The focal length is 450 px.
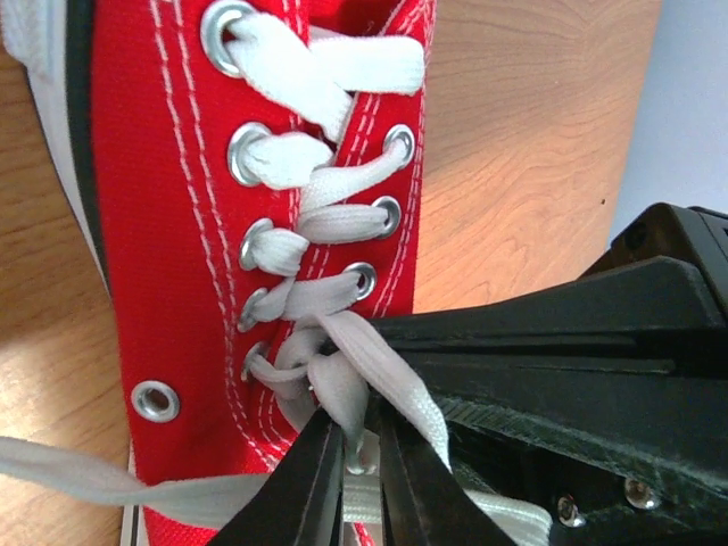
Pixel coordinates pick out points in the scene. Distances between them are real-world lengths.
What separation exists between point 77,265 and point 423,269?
14.9 cm

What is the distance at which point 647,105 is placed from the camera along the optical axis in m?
0.53

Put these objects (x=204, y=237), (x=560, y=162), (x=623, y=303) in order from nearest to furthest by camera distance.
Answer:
(x=204, y=237) → (x=623, y=303) → (x=560, y=162)

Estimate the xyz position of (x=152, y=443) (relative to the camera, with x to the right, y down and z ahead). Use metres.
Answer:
(-0.037, 0.030, 0.080)

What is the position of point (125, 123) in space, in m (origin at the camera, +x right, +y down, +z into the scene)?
(-0.033, -0.021, 0.062)

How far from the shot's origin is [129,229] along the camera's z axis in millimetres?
67

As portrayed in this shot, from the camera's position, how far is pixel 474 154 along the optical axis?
0.722ft

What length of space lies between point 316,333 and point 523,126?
0.22 metres

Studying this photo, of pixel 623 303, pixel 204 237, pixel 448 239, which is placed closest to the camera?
pixel 204 237

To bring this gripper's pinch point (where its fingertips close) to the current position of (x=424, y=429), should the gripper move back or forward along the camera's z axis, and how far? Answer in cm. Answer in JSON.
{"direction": "back", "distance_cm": 1.7}

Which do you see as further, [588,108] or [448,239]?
[588,108]

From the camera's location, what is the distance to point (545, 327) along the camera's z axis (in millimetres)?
88

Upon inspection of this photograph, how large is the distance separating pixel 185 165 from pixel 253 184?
1.0cm

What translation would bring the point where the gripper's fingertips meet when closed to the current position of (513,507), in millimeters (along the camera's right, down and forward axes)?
(34, 18, 3)

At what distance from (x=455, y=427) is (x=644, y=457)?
41mm

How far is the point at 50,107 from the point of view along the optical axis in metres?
0.07

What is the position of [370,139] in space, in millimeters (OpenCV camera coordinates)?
(2, -28, 91)

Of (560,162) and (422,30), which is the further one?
(560,162)

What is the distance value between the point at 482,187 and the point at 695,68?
434 millimetres

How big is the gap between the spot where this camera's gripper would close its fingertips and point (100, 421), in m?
0.07

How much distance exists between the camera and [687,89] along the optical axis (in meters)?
0.50

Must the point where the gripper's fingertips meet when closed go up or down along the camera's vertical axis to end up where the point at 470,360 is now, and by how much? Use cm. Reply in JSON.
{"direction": "up", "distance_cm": 1.8}

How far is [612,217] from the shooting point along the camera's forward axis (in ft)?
1.76

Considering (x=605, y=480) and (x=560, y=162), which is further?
(x=560, y=162)

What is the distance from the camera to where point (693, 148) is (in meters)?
0.52

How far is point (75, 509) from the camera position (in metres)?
0.11
